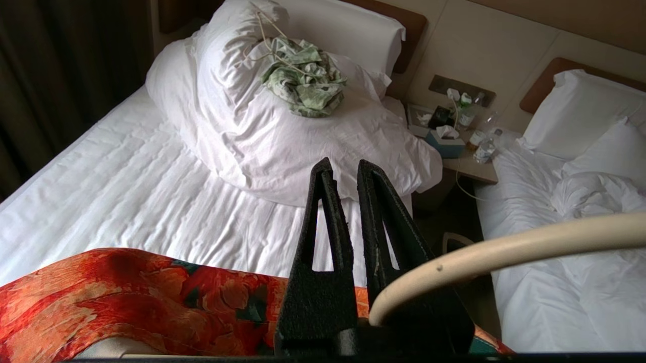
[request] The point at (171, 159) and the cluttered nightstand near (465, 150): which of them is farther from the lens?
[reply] the cluttered nightstand near (465, 150)
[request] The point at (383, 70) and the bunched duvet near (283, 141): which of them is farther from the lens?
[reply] the point at (383, 70)
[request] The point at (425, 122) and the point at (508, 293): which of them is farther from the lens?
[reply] the point at (425, 122)
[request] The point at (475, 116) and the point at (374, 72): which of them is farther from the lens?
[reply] the point at (475, 116)
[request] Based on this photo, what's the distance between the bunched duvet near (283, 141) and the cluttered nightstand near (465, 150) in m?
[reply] ~1.09 m
